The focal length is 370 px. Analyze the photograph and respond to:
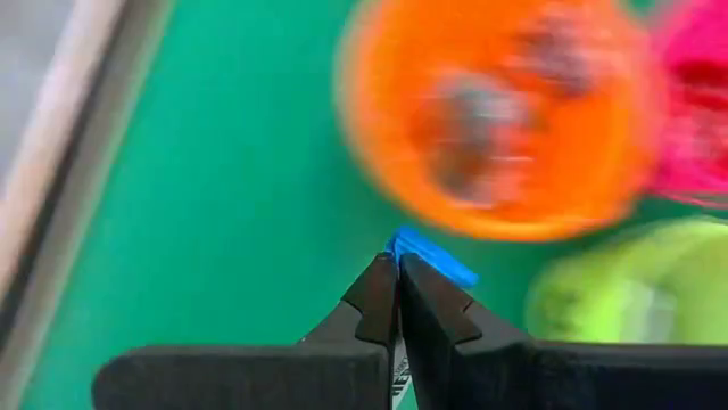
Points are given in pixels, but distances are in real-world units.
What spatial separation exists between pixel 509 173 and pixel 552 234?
6.2cm

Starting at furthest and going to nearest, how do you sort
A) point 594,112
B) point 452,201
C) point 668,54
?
1. point 668,54
2. point 594,112
3. point 452,201

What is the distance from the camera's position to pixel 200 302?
297 mm

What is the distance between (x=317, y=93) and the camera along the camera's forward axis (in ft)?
1.07

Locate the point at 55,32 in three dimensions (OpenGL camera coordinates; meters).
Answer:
(-0.261, 0.147, -0.306)

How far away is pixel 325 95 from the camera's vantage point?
1.075 ft

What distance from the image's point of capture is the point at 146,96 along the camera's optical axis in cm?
31.2

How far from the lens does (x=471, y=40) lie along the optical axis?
0.26 meters

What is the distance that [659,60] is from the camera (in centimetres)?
28.6

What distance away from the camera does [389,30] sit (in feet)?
0.65

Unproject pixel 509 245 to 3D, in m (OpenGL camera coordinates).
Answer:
(0.127, -0.033, -0.328)

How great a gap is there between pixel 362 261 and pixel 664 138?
251 mm

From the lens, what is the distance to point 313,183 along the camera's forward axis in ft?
1.04

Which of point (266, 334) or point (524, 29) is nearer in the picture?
point (524, 29)

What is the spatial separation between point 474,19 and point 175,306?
1.016ft

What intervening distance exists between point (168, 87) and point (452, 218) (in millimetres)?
270

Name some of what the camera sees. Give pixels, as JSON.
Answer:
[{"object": "blue candy", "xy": [432, 256]}]

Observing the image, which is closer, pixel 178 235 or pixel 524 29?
pixel 524 29
